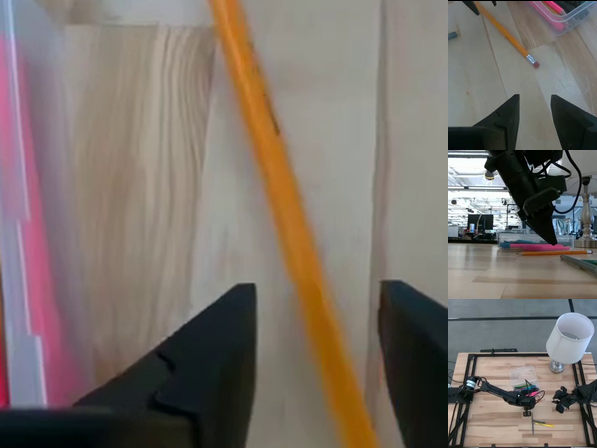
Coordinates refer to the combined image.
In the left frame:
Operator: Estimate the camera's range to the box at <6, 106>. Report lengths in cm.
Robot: 14.2 centimeters, roughly.
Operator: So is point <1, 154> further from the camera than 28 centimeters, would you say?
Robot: No
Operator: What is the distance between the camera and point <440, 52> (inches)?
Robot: 5.4 inches.
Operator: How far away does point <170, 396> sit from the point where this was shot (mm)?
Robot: Point <170, 396> sits about 63 millimeters away.
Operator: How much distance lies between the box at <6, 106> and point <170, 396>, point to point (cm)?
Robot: Approximately 10.5 centimeters.
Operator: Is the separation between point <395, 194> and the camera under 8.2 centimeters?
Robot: No
